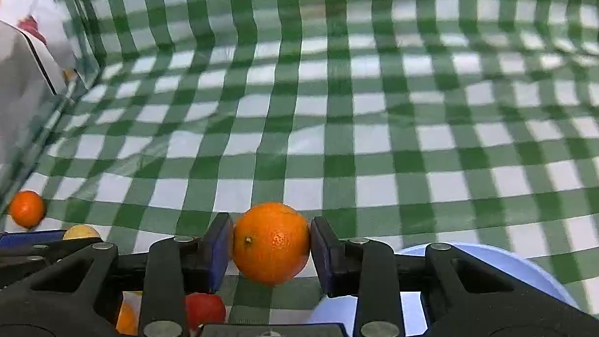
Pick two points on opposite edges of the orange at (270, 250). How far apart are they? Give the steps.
True size ≈ 3.0 cm
Opposite edges: (268, 284), (273, 202)
Apparent size = sqrt((273 - 268)^2 + (284 - 202)^2) = 82 px
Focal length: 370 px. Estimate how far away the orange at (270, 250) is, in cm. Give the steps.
Distance from the camera = focal length * true size / apparent size = 370 * 3.0 / 82 = 13.5 cm
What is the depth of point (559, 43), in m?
0.386
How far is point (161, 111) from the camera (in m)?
0.419
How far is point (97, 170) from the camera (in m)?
0.359
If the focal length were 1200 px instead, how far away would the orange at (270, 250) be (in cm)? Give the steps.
Distance from the camera = focal length * true size / apparent size = 1200 * 3.0 / 82 = 43.9 cm
